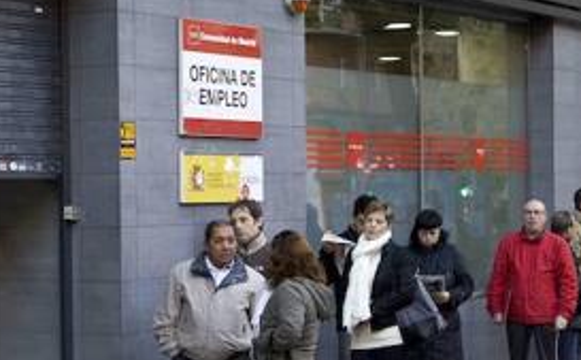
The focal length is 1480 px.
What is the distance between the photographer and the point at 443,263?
1121 cm

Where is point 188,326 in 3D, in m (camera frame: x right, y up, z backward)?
(-0.60, -0.87, -8.73)

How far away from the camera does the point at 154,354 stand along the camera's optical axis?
30.6 feet

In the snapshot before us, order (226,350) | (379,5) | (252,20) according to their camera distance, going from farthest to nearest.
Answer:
1. (379,5)
2. (252,20)
3. (226,350)

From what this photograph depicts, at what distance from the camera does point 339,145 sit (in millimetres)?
11788

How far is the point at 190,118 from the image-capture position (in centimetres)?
962

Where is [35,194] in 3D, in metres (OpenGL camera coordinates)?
(-1.63, -0.09, -9.41)

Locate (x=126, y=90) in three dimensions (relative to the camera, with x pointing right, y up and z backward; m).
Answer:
(-1.02, 0.55, -9.16)

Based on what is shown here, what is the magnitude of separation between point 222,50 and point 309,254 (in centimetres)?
191

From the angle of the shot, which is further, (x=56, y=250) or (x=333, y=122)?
(x=333, y=122)

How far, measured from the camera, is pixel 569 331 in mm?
12339

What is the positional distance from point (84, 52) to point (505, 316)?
4.39m

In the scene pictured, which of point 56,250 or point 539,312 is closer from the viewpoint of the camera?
point 56,250

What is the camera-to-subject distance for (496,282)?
1190cm

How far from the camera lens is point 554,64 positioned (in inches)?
565

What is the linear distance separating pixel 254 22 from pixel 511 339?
3461 mm

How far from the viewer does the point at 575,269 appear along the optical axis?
477 inches

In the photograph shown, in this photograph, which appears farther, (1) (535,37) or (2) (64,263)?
(1) (535,37)

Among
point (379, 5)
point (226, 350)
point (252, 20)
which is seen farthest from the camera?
point (379, 5)

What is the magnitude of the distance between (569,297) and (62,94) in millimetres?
4504

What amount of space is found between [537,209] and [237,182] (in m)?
2.78

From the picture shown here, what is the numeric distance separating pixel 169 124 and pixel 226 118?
0.58 metres

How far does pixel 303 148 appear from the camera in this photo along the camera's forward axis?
10.8 metres
